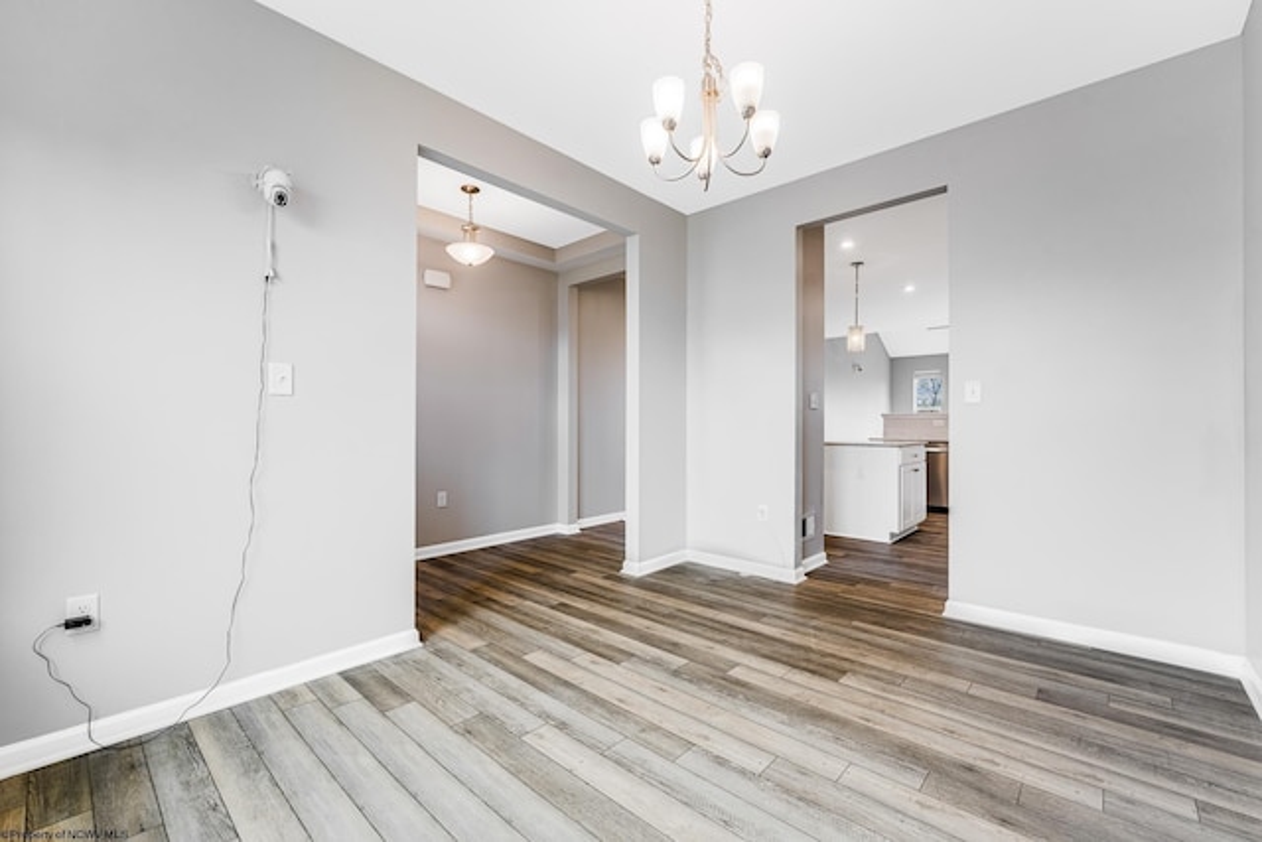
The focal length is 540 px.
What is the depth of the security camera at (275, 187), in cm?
201.4
